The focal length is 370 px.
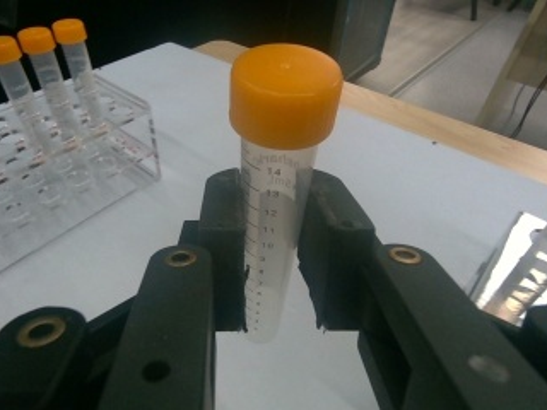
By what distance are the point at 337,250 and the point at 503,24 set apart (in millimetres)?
3513

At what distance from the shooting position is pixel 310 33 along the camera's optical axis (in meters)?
1.448

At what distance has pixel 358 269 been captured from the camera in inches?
3.04

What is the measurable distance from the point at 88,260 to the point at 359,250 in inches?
9.16

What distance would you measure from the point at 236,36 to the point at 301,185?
1457 millimetres

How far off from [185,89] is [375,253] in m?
0.414

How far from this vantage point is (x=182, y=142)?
36.2cm

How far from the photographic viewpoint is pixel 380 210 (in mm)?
312

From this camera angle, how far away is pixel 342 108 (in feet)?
1.546

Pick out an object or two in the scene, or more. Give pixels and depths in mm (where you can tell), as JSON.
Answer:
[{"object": "orange-capped centrifuge tube", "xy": [276, 197], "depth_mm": 73}, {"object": "clear plastic rack", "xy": [11, 180]}]

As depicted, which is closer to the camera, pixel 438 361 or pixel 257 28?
pixel 438 361

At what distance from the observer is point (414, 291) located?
63 millimetres

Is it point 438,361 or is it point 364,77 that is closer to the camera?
point 438,361

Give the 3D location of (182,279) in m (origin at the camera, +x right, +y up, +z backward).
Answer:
(-0.016, -0.013, -0.062)

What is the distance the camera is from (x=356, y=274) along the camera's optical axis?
0.255 ft

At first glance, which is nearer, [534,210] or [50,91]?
[50,91]

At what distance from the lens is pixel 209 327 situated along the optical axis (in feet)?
0.180

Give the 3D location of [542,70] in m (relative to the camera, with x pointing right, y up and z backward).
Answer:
(0.854, 0.428, -1.249)
